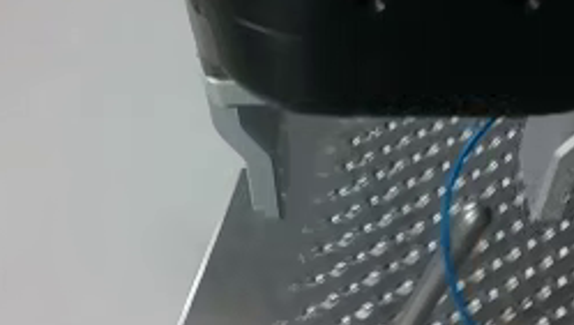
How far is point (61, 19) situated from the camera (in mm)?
493

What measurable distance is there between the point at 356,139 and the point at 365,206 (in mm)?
50

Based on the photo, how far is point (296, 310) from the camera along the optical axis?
0.38 meters

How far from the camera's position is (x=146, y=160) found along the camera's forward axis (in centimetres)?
43.4

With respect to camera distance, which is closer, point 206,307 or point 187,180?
point 206,307

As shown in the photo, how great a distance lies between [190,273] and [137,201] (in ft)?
0.18

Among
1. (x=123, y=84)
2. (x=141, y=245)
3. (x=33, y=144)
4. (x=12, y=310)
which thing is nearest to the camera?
(x=12, y=310)

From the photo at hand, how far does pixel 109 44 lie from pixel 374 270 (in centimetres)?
23.5

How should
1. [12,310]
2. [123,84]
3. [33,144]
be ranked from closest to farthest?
[12,310] < [33,144] < [123,84]

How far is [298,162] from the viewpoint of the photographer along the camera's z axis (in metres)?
0.44

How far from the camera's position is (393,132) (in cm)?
45.6

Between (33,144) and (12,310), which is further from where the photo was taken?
(33,144)

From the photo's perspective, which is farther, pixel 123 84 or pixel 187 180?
pixel 123 84

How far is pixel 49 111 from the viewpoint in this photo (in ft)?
1.48

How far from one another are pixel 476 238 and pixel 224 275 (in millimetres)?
181

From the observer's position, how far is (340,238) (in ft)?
1.35

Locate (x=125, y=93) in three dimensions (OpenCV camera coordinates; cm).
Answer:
(-10.3, -4.4, 46.2)

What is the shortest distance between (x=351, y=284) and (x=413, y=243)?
47 millimetres

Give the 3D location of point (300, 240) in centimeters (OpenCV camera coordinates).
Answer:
(0.8, 4.6, 40.8)

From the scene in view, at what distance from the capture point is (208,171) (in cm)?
43.2

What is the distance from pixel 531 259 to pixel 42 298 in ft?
0.91

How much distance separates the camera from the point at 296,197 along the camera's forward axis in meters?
0.42

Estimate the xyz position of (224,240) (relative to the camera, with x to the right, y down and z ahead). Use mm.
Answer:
(-35, 45, 404)
